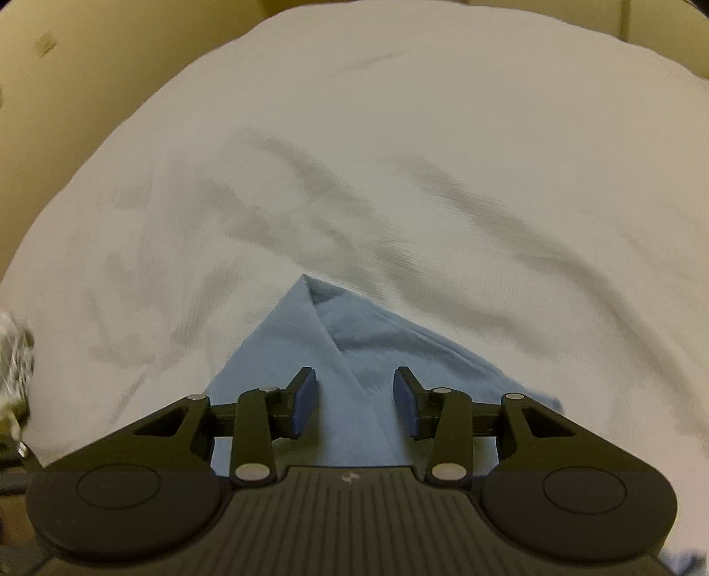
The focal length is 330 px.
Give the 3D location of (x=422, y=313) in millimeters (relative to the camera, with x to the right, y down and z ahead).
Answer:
(36, 8, 155)

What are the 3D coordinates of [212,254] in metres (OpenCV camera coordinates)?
(-0.090, -0.029, 0.201)

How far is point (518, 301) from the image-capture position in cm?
14.4

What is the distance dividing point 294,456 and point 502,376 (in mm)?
97

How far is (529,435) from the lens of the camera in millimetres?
62

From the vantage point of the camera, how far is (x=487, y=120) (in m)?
0.189

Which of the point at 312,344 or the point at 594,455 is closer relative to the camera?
the point at 594,455

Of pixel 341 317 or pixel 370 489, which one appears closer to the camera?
pixel 370 489

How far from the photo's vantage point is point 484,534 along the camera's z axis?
38 mm

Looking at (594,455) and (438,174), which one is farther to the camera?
(438,174)

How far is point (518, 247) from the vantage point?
153 millimetres

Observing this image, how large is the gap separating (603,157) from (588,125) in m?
0.036

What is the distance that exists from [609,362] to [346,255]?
5.94 inches

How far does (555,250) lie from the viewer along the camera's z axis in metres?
0.147

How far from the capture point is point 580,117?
0.173 m

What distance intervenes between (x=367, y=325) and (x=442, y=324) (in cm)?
3.6

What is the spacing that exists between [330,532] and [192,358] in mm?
162

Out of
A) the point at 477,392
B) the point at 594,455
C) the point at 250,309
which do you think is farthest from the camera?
the point at 250,309

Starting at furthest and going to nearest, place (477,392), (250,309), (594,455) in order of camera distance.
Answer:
(250,309), (477,392), (594,455)

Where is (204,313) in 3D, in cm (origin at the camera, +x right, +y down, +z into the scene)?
(-8.8, 0.9, 18.5)

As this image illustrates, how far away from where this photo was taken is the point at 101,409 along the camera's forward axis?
0.587 ft

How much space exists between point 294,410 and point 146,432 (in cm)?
4.3

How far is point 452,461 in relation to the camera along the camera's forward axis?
0.189ft
